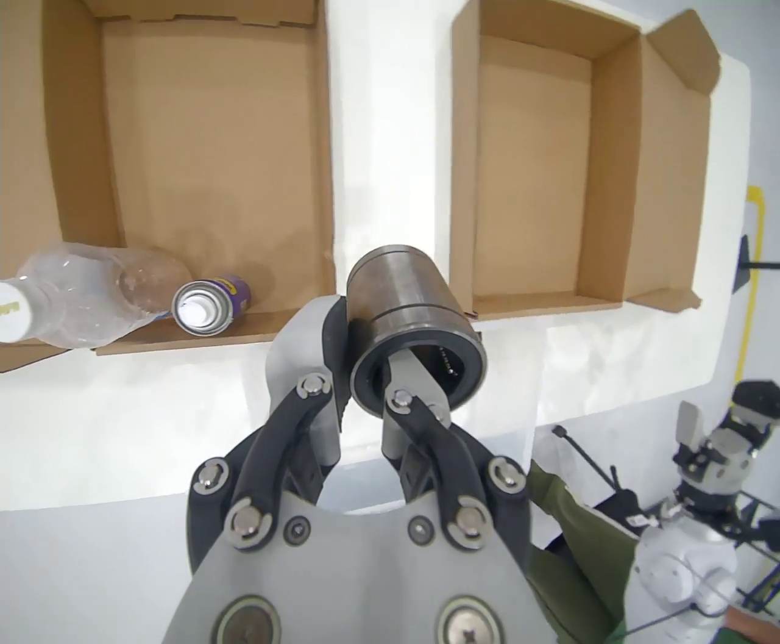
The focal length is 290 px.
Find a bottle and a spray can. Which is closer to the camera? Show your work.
Bottle: at (80, 293), depth ≈ 15.6 cm
Spray can: at (210, 302), depth ≈ 22.1 cm
Depths: 15.6 < 22.1
Closer to the camera: bottle
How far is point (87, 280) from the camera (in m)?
0.16
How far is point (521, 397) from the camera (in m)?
0.34
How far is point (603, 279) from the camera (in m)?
0.37
